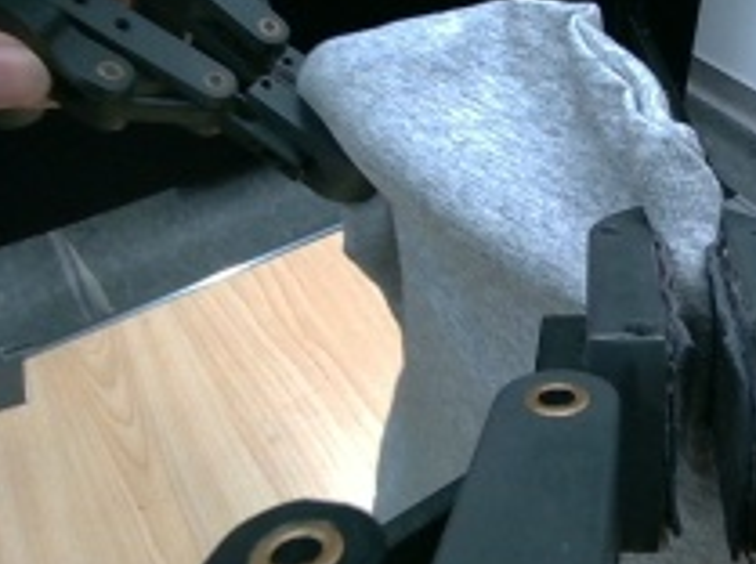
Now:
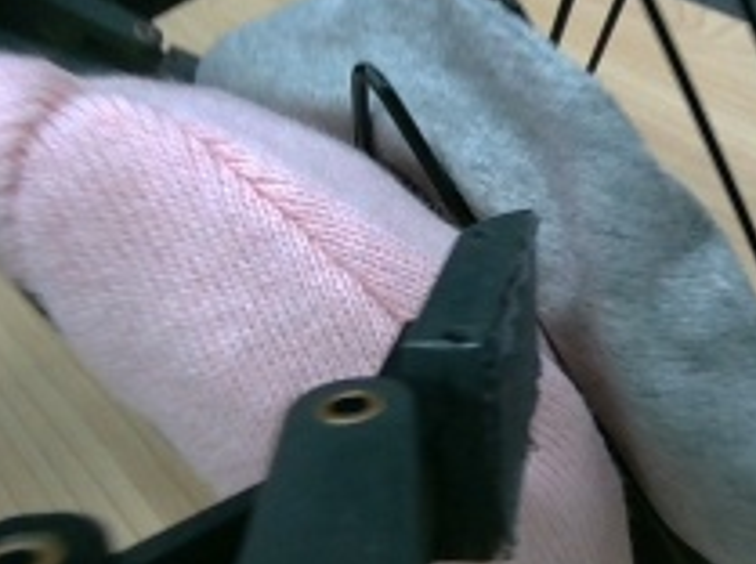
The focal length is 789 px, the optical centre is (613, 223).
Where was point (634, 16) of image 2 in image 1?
out of view
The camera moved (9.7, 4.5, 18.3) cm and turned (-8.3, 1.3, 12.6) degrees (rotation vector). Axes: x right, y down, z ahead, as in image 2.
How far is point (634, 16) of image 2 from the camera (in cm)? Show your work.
Same point in image 1: out of view, so can't triangulate
Depth by eye ≈ 45.2 cm
